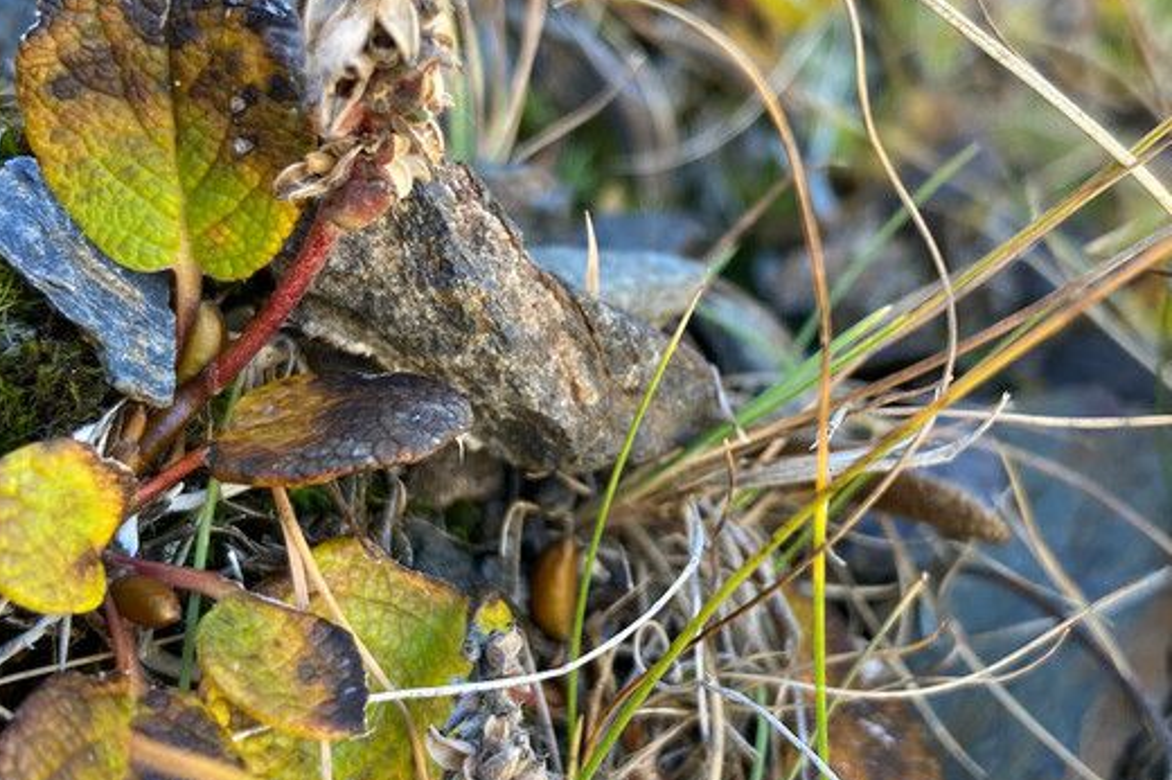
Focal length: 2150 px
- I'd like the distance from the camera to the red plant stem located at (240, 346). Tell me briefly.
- Approximately 0.139 m.
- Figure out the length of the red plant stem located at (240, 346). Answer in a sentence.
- I'd guess 0.020 m.
